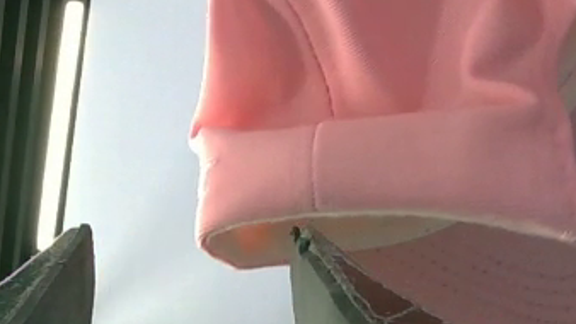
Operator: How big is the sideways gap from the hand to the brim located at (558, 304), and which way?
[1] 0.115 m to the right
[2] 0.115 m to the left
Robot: 1
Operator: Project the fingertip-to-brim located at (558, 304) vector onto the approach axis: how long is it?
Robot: 0.016 m
